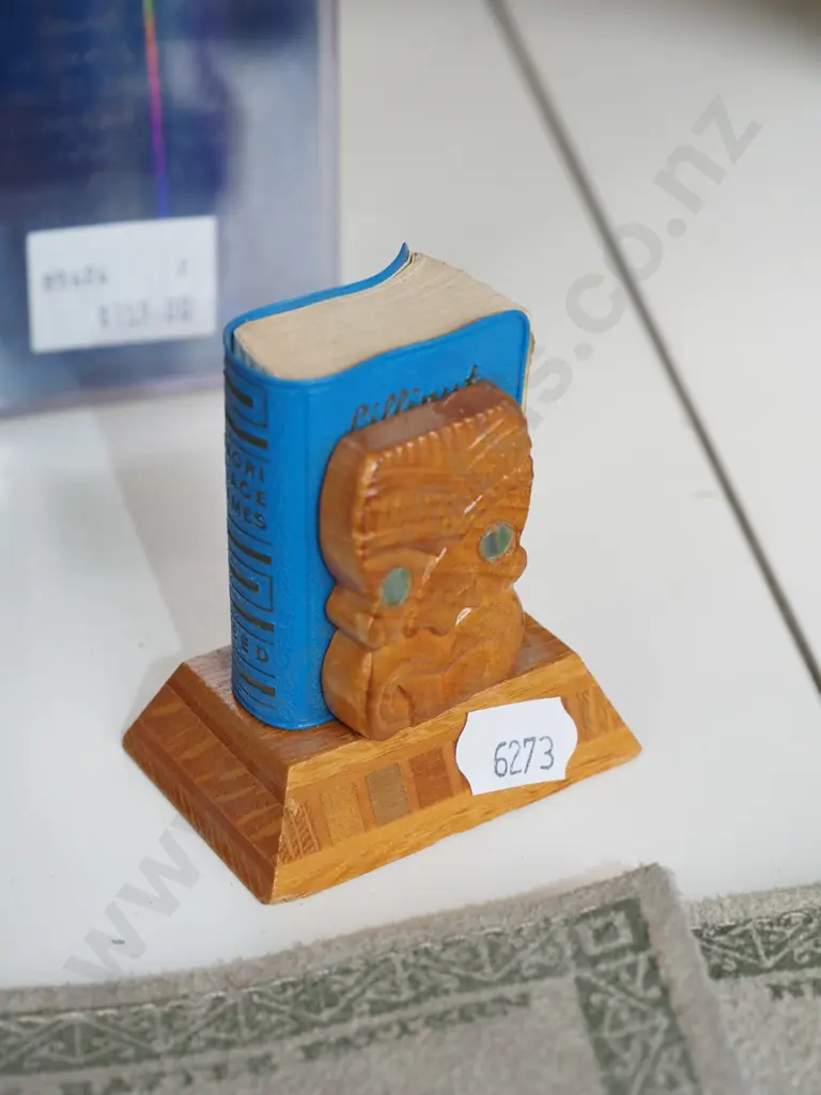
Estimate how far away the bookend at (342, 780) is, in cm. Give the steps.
Endpoints: (176, 810), (567, 647)
True size ≈ 5.9 cm
Size in the image = √((567 - 176)² + (810 - 647)²) = 424 px
Focal length ≈ 2280 px
Depth = focal length · true size / size in the image = 2280 · 5.9 / 424 = 31.7 cm
